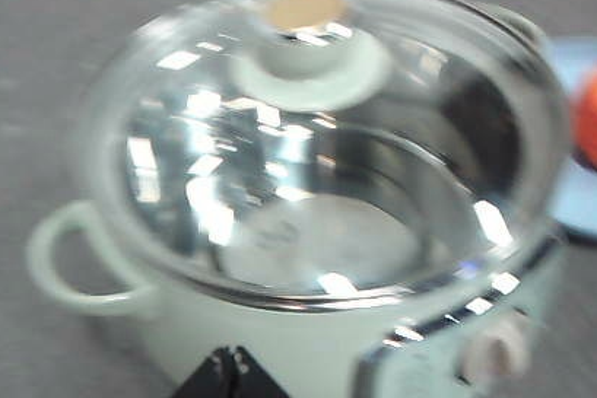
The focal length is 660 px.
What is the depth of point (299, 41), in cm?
27.8
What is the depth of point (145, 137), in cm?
38.0
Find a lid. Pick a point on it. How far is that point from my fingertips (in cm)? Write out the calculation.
Where the fingertips would meet: pixel (229, 369), depth ~ 13.3 cm
Lid: pixel (324, 146), depth ~ 43.3 cm
Ahead = object depth - fingertip depth = 43.3 - 13.3 = 30.0 cm
Right of the fingertips ~ 6.2 cm
Down from the fingertips ~ -8.5 cm
Total distance = sqrt(ahead**2 + right**2 + down**2) = sqrt(30.0**2 + 6.2**2 + (-8.5)**2) = 31.8 cm
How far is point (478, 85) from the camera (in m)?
0.364
